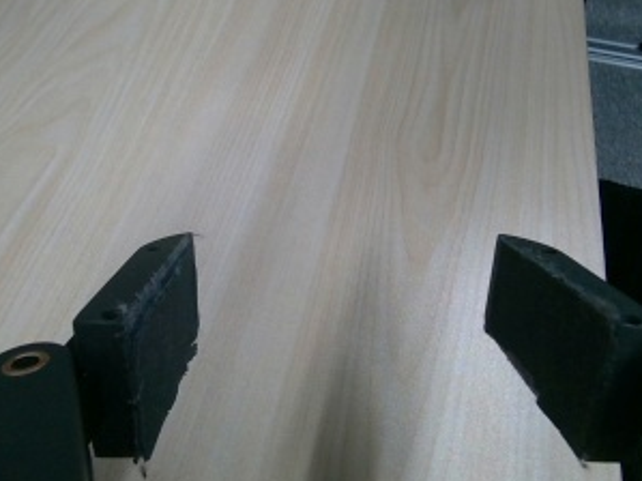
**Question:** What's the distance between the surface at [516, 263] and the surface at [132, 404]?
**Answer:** 2.9 in

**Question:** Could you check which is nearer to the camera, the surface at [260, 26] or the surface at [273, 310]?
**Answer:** The surface at [273, 310]

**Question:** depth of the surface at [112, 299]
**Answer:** 2.9 in

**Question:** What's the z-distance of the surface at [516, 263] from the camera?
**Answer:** 3.7 in

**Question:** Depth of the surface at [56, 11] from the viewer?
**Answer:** 9.7 in

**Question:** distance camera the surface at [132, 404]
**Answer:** 2.7 in

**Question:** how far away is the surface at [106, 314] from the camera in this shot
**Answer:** 2.7 in

